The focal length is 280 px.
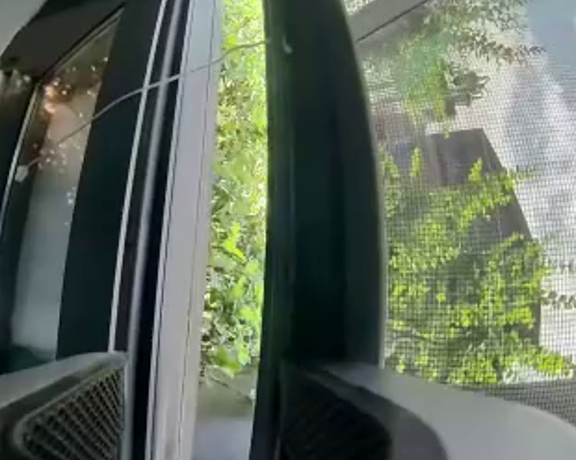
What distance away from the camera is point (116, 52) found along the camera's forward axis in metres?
0.191

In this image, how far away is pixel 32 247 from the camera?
18.10 inches

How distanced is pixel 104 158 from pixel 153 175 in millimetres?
48

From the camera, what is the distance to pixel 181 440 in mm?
155

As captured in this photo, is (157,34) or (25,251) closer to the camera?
(157,34)

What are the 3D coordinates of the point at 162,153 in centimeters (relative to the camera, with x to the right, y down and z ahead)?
(-7.6, -4.8, 15.9)

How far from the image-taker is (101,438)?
0.067 m

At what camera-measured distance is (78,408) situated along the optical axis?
0.055 meters

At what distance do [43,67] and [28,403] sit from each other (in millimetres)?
833

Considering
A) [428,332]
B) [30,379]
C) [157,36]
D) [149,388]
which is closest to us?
[30,379]

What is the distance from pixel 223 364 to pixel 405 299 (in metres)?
0.282

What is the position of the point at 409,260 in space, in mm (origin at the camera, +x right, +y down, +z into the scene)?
(162, 41, 384)

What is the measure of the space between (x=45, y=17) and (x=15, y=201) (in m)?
0.436

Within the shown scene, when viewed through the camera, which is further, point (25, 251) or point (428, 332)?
point (25, 251)

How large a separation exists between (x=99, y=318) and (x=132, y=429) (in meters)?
0.073

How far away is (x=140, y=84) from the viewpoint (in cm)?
16.0

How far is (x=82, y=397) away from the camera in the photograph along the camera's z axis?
0.057 metres

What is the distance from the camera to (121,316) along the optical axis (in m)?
0.135

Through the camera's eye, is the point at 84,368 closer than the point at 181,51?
Yes

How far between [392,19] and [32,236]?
2.793 ft

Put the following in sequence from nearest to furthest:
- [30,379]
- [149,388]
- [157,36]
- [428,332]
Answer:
[30,379], [149,388], [157,36], [428,332]

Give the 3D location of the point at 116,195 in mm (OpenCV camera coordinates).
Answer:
(-104, -21, 150)

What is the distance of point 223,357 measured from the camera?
42.2cm
